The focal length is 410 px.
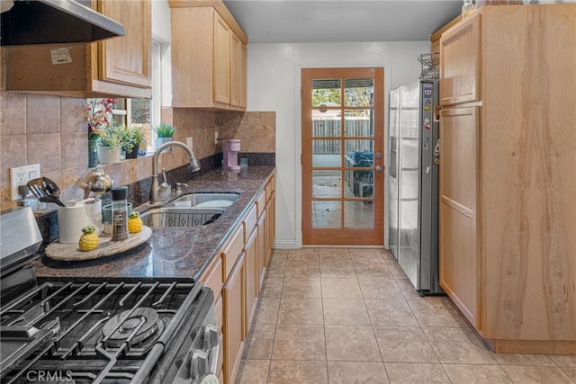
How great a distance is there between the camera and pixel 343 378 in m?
2.14

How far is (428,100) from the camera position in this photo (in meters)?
3.07

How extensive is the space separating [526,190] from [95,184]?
2.18 metres

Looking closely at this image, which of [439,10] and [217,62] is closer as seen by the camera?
[217,62]

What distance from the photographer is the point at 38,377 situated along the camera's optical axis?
2.43 feet

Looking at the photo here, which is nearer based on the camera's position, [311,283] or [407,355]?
[407,355]

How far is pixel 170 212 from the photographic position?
2.33 metres

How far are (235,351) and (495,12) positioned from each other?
2225mm

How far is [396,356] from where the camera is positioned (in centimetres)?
234

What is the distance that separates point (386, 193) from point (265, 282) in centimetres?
177

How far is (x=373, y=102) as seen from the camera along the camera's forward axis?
14.4ft

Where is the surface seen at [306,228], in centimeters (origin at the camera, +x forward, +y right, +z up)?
(458, 21, -41)

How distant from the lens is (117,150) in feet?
6.75

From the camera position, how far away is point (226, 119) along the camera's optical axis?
452cm

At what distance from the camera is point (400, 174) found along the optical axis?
12.4 ft

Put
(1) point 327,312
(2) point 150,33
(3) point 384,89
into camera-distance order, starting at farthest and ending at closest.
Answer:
(3) point 384,89 → (1) point 327,312 → (2) point 150,33

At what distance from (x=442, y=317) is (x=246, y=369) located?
1436 mm

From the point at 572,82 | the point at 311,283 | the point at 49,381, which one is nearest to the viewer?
the point at 49,381

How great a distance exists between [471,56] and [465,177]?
28.1 inches

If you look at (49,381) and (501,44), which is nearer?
(49,381)

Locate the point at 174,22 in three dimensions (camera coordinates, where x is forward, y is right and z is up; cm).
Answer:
(297, -83, 124)

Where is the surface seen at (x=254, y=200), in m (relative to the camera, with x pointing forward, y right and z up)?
(2.61, -0.22, -0.05)

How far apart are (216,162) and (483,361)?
3.01 meters
